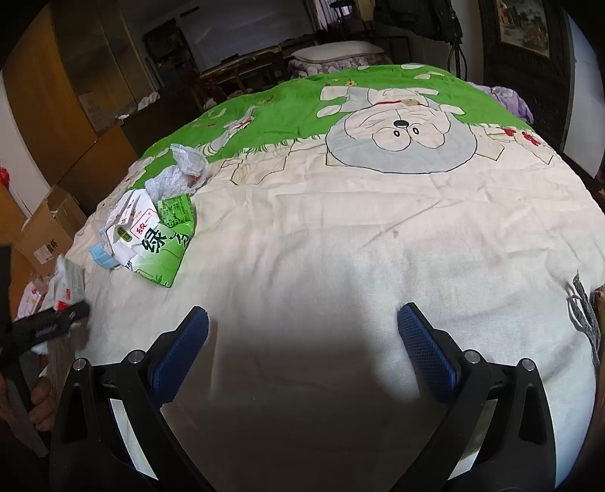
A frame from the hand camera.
**Question:** Say whether the green carton at (159,246) sits closer to the lens than pixel (255,157) does. (yes/no)
**Answer:** yes

**Question:** If you measured from the camera, would the bed at (378,234) or the crumpled bag at (182,170) be closer?
**Answer:** bed

**Question:** Depth reading at pixel (267,419), in centimetres? Leave out the unit.
**Answer:** 8.3

**Question:** What depth does the camera see pixel (419,357) at, in centimetres? Leave out the unit.
**Answer:** 7.8

